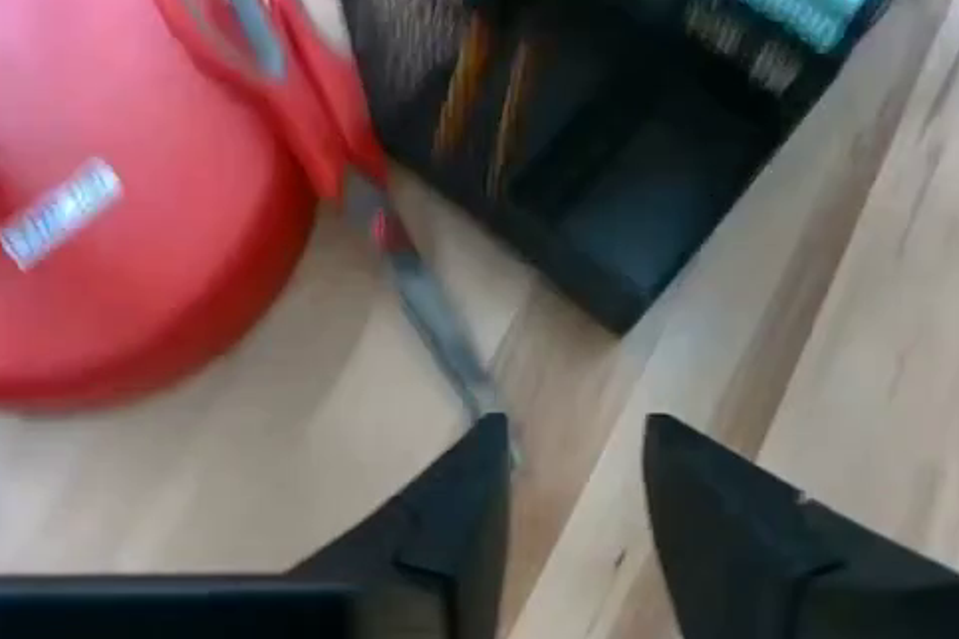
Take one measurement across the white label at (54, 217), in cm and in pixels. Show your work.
Physical size ~ 3.5 cm
Endpoints: (7, 255), (115, 171)
Size in pixels = sqrt((115 - 7)**2 + (255 - 171)**2) = 137 px
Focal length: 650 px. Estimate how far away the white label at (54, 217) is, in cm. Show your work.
Depth = focal length * physical size / size in pixels = 650 * 3.5 / 137 = 16.6 cm
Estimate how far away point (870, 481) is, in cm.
20.0
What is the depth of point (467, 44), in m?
0.19
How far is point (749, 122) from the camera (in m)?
0.22
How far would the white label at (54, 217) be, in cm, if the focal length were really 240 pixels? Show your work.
Depth = focal length * physical size / size in pixels = 240 * 3.5 / 137 = 6.1 cm
